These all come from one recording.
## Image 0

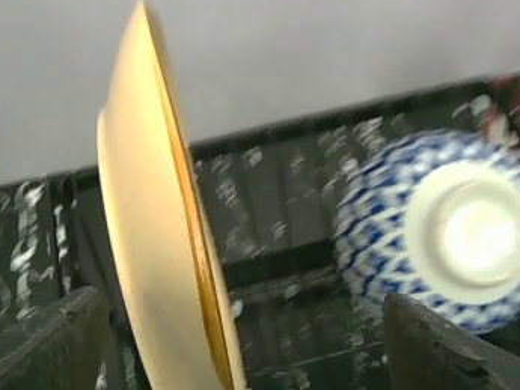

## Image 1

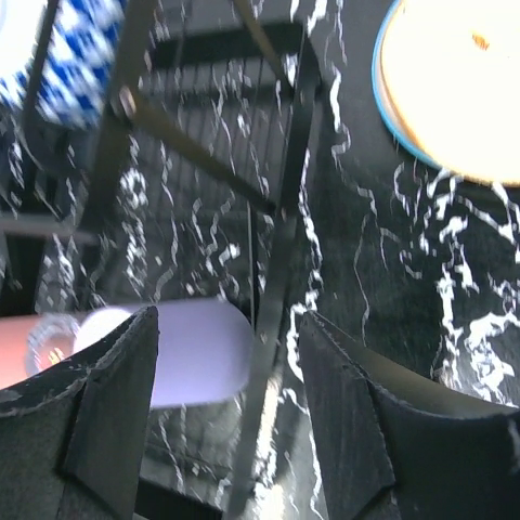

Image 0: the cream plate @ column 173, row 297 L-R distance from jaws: 0.8 inches to the left
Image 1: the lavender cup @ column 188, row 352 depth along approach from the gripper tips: 2.2 inches
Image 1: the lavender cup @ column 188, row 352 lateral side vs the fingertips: left
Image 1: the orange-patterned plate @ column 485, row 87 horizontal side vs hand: right
